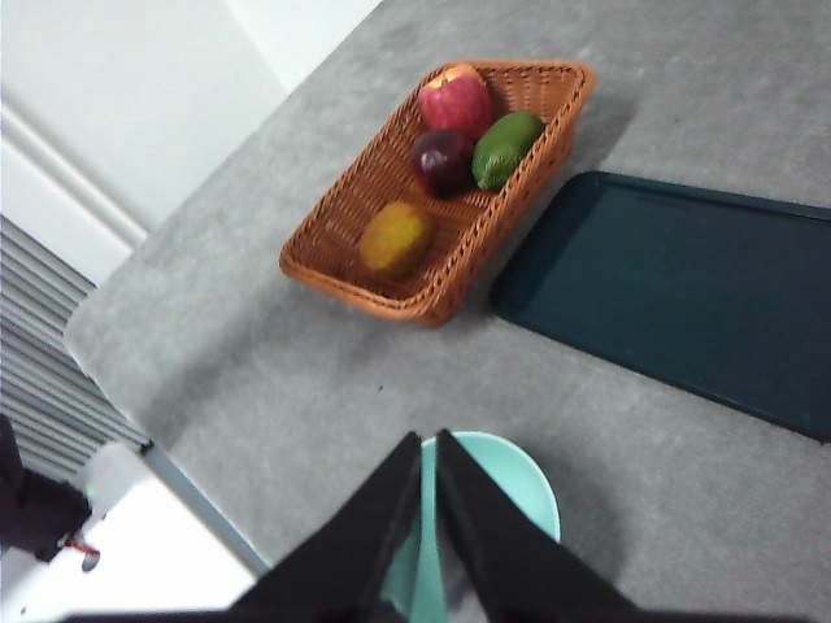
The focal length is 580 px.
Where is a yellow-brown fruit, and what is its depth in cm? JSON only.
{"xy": [396, 239], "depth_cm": 49.7}
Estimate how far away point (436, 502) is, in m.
0.118
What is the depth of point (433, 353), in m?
0.478
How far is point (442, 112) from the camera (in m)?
0.553
